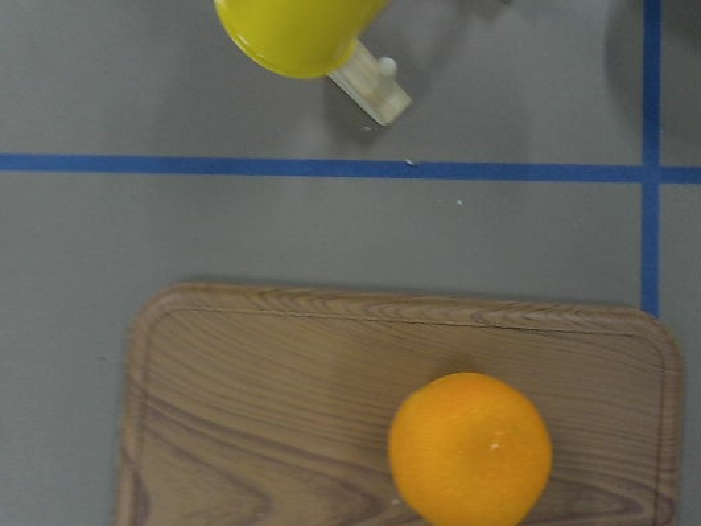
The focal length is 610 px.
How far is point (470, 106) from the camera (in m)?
0.351
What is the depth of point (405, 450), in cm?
28.4
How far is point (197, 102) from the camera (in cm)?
35.2
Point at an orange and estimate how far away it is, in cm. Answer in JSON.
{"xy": [469, 439], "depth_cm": 27.3}
